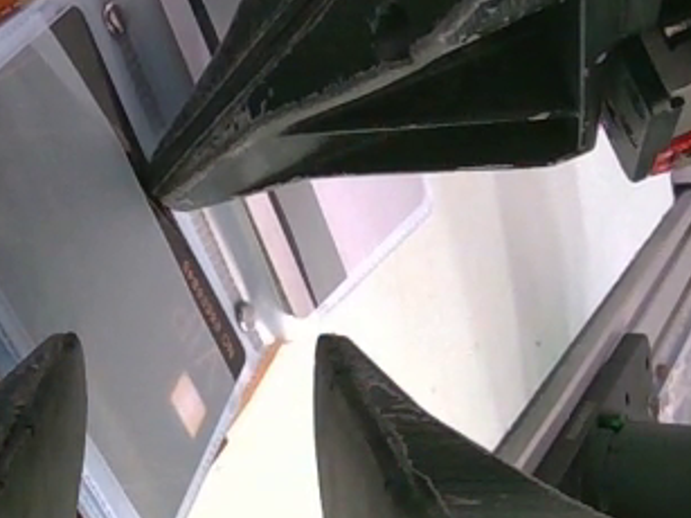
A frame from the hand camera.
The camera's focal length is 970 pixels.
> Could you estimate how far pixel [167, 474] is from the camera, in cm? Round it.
18
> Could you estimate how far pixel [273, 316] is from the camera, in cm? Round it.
22
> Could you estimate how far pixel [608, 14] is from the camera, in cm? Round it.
13
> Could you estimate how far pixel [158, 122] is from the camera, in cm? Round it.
19
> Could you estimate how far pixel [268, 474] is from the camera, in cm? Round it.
23
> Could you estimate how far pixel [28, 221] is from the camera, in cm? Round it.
15
